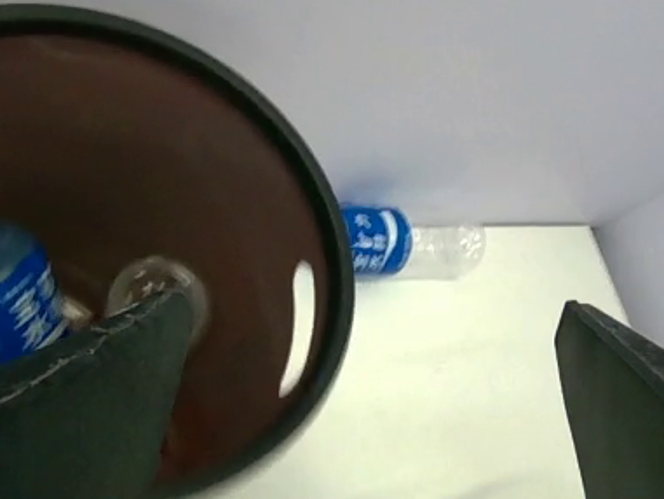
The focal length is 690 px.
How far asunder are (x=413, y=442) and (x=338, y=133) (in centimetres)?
27.5

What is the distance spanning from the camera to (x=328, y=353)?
10.96 inches

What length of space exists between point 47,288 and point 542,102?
1.232ft

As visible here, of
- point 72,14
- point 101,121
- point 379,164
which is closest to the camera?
point 72,14

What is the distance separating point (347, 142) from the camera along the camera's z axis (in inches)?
19.65

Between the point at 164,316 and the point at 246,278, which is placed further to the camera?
the point at 246,278

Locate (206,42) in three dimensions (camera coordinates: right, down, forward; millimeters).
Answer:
(-65, -107, 361)

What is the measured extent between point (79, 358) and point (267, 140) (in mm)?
218

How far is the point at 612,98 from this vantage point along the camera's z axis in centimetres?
54.3

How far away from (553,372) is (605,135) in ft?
0.863

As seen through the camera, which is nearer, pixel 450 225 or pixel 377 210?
pixel 377 210

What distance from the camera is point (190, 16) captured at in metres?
0.339

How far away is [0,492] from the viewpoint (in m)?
0.086

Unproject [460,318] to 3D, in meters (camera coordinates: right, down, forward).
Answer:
(0.130, 0.069, 0.680)

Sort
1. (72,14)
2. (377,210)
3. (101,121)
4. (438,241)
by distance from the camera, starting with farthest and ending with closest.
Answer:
(438,241)
(377,210)
(101,121)
(72,14)

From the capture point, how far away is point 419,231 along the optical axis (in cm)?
69.5

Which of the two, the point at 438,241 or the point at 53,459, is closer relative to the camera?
the point at 53,459

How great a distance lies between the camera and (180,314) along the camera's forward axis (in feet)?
0.508

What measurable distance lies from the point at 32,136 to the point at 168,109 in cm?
5.9

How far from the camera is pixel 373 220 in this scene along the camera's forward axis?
0.579m

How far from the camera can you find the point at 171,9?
0.331 m

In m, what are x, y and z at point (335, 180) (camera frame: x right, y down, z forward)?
(0.004, -0.056, 0.554)

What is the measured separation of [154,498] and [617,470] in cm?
16.0
